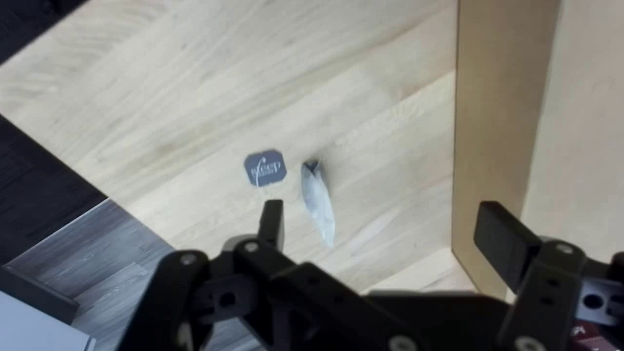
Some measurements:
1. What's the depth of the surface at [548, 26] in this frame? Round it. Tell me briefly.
Somewhere near 0.16 m.
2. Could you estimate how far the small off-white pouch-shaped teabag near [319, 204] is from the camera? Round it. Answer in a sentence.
I'd estimate 0.26 m.
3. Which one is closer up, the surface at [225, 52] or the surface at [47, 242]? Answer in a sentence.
It looks like the surface at [225, 52] is nearer.
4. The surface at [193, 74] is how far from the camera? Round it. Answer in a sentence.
It's roughly 0.22 m from the lens.
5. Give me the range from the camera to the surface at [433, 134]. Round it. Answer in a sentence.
The surface at [433, 134] sits about 0.27 m away.
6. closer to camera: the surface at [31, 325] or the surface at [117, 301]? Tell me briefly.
the surface at [31, 325]
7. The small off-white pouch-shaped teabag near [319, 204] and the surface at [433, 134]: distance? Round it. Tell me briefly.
0.10 m
